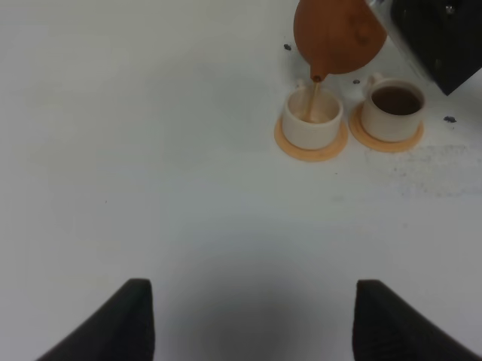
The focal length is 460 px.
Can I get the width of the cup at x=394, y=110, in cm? I'd say 5.5 cm.
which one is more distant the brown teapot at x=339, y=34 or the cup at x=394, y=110 The cup.
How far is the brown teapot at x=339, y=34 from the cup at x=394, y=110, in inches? ~5.0 in
